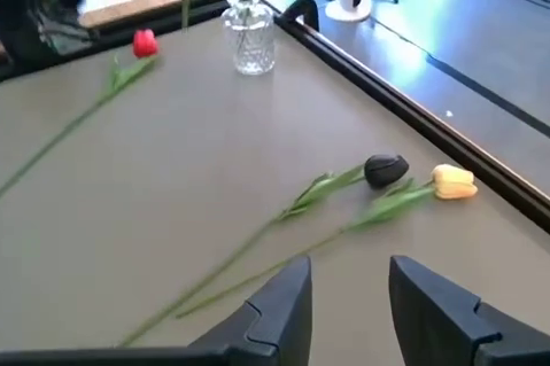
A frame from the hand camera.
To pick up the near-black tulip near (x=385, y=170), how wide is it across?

It measures about 1.8 inches.

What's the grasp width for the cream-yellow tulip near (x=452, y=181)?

That'd be about 1.7 inches.

